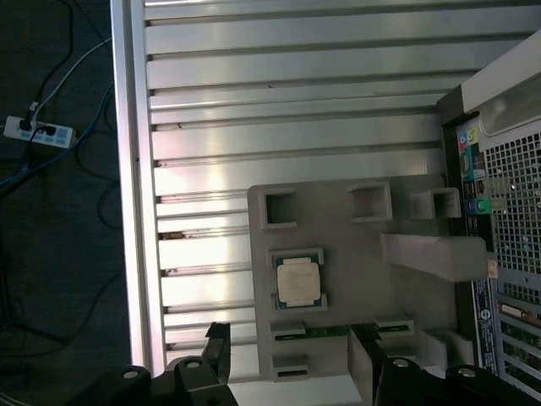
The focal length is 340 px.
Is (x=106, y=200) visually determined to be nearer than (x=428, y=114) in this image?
No

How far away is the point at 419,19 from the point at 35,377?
1481mm

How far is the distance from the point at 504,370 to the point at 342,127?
30.3 centimetres

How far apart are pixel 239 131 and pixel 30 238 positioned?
1141mm

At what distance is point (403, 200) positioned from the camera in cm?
36.2

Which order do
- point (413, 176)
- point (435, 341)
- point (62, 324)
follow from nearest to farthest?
point (435, 341) < point (413, 176) < point (62, 324)

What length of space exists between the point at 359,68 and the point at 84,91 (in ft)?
3.734

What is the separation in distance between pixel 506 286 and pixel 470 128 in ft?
0.507

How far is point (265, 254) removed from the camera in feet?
1.163

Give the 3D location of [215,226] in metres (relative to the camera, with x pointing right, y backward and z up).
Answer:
(-0.059, -0.363, -0.021)

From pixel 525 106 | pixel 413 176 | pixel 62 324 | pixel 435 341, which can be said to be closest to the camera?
pixel 525 106

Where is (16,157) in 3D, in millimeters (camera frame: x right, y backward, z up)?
(-874, -1137, 170)

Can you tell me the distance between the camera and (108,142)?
1174 mm

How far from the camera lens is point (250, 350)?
0.357 meters

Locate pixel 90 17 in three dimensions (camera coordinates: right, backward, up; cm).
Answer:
(-64.7, -119.0, 68.3)

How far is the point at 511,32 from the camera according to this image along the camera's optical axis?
37.7 centimetres

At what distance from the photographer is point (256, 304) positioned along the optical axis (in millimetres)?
353

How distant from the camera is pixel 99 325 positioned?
115.3 cm

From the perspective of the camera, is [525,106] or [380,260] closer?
[525,106]

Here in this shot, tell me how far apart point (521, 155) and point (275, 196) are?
8.73 inches

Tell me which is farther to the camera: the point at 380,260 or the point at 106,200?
the point at 106,200

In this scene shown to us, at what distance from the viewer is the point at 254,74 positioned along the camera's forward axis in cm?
37.0

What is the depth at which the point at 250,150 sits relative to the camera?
36.6cm
